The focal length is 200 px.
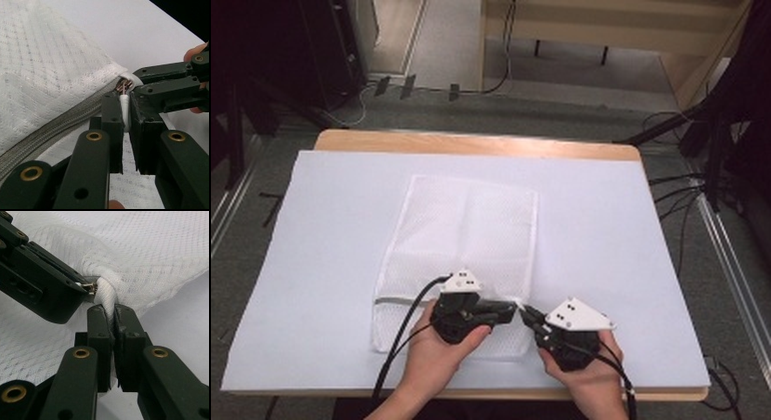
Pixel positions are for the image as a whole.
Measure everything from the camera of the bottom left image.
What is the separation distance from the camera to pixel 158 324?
165 millimetres

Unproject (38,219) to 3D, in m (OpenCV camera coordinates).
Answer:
(-0.089, -0.129, 0.269)

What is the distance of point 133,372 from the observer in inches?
3.08

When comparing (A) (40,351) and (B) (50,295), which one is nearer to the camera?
(B) (50,295)

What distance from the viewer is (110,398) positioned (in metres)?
0.130

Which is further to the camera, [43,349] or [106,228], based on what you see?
[106,228]

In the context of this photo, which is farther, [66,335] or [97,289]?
[66,335]

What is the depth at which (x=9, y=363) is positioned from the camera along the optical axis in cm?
14.8

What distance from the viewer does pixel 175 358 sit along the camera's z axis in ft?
0.226

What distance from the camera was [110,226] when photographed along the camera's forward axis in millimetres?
258

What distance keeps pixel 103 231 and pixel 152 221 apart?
66 millimetres

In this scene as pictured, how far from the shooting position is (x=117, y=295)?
0.111 metres

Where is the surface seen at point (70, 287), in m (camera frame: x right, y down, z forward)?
(-0.013, -0.011, 0.080)

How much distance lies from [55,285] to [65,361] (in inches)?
1.23

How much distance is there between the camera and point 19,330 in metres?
0.167

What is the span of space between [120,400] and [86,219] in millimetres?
236

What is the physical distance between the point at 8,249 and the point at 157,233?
195 millimetres

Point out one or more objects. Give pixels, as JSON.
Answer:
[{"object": "mesh bag", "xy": [108, 295]}]
